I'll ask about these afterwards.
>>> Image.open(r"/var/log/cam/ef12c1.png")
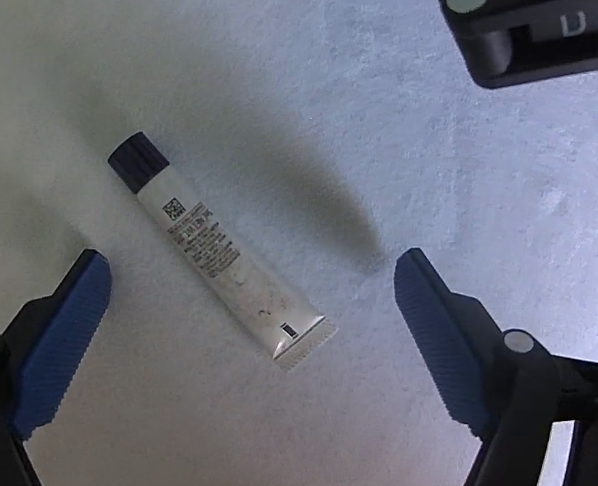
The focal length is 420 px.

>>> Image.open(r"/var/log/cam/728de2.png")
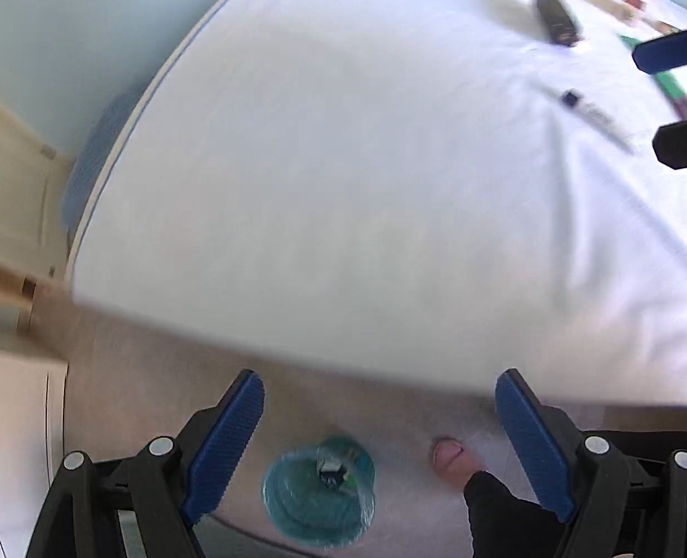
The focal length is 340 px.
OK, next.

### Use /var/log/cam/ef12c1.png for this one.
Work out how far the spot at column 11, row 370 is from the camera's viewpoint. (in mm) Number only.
65

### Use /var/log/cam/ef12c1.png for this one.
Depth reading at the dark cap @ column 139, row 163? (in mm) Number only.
106

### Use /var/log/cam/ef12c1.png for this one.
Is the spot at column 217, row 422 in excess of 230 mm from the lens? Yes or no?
no

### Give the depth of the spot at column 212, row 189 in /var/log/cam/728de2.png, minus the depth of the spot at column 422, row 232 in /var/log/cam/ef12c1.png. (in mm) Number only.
104

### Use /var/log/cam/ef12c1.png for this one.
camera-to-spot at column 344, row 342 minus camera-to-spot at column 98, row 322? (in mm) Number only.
24

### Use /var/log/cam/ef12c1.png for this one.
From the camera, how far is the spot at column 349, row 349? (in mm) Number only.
128

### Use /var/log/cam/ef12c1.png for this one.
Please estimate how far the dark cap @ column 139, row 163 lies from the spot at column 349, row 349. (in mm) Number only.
83

